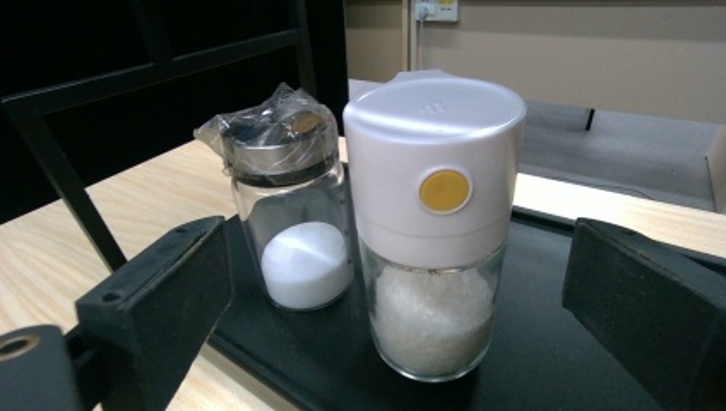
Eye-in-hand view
> Estimate how far from the lens the foil-capped salt jar is. Answer in mm.
182
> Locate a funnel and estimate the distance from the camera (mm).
funnel not visible
> Can you see a white-lidded shaker?
yep
> Tell me which of the point at [615, 84] and the point at [321, 129] sits nearer to the lens.
point at [321, 129]
